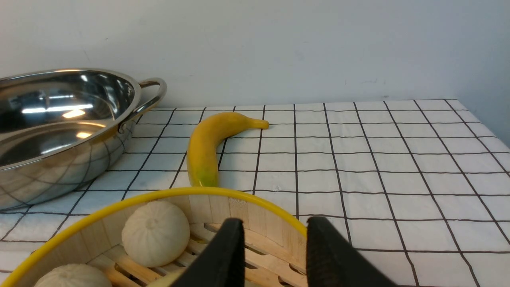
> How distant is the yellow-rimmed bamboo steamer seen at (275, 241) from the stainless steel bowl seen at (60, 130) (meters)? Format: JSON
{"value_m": 0.392}
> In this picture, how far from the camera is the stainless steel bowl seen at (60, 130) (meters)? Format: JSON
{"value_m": 0.524}
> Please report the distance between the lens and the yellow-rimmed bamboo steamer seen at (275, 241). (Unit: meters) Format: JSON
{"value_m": 0.298}
